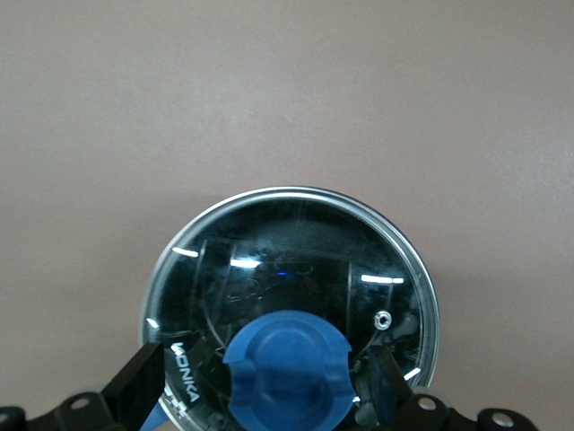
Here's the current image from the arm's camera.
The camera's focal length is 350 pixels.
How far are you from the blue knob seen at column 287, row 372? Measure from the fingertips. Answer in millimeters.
roughly 18 millimeters
